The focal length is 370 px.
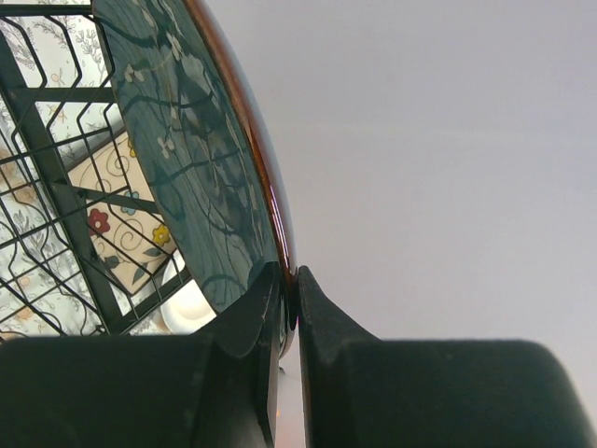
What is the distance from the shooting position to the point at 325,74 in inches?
17.78

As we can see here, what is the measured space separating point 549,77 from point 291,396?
995 mm

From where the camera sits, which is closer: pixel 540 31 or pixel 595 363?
pixel 540 31

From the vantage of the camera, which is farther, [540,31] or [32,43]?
[32,43]

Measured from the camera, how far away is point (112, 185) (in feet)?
1.630

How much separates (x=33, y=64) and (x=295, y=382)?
99.9 centimetres

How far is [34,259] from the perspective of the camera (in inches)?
16.95

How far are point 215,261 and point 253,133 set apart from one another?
0.306 ft

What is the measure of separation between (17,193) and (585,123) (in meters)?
0.604

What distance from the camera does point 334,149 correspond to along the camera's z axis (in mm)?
516

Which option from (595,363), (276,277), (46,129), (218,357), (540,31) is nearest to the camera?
(218,357)

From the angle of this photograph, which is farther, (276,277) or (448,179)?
(448,179)

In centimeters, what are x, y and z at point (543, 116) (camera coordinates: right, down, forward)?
(25.8, -11.4, 37.0)

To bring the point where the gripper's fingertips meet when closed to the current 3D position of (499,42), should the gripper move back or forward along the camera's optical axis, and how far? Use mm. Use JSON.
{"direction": "forward", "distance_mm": 199}

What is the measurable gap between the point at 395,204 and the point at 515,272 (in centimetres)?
18.9

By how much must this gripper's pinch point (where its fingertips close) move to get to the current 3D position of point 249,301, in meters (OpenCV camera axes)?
(-0.010, 0.002, -0.049)

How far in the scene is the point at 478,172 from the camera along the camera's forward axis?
0.440 m

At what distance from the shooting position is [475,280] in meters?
0.548

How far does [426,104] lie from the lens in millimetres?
418

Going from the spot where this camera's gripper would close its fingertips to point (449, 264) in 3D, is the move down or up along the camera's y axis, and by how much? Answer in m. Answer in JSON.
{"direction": "down", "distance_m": 0.038}

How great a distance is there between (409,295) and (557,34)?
429 millimetres

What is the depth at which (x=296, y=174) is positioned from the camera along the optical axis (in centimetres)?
57.8

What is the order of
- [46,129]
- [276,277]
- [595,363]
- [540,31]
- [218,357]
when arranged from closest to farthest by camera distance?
[218,357]
[276,277]
[540,31]
[46,129]
[595,363]

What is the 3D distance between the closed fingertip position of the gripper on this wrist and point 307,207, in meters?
0.470

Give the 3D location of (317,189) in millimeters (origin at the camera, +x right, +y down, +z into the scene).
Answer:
(42, -60, 578)

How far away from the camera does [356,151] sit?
50.2 centimetres

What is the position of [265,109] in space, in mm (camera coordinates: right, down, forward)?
(-37, -169, 525)
